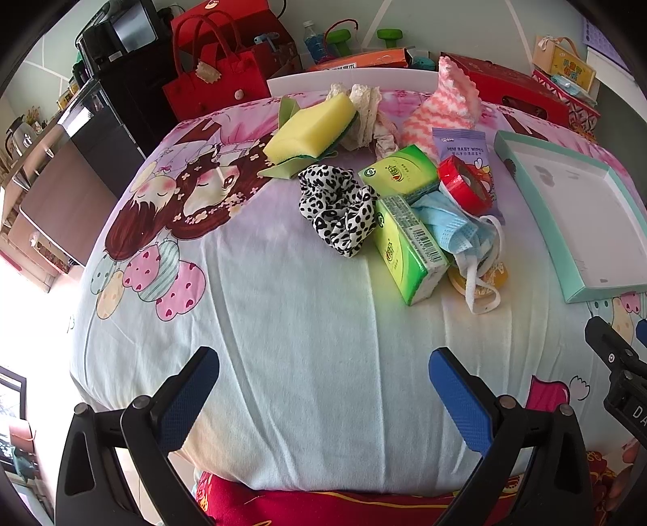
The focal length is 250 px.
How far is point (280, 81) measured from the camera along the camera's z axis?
413 mm

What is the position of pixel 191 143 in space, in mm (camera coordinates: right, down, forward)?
(-234, -242, 352)

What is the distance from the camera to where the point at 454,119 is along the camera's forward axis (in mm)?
197

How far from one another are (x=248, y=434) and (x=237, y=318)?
0.09 meters

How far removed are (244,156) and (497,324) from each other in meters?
0.35

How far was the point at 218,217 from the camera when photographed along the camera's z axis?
24.8 centimetres

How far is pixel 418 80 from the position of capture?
0.36 m

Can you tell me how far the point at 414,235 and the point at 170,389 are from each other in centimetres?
15.0

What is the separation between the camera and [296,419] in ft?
0.48

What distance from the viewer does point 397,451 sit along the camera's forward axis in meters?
0.12

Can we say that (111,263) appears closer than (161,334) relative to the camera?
No

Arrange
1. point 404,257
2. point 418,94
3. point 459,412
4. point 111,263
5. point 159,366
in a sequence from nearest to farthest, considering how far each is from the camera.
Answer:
point 459,412 → point 404,257 → point 159,366 → point 111,263 → point 418,94

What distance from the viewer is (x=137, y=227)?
0.27 metres

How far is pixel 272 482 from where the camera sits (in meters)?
0.12

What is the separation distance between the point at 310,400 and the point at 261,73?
0.60 m

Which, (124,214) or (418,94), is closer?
(124,214)

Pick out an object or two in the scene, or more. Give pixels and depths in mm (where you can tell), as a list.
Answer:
- yellow sponge [311, 125]: 189 mm
- red tape roll [464, 184]: 148 mm
- pink striped sock [440, 109]: 196 mm
- leopard-print scrunchie [337, 208]: 196 mm
- blue face mask [457, 230]: 127 mm
- black appliance [117, 36]

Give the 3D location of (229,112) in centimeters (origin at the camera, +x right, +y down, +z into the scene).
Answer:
(-19.5, -34.6, 40.9)
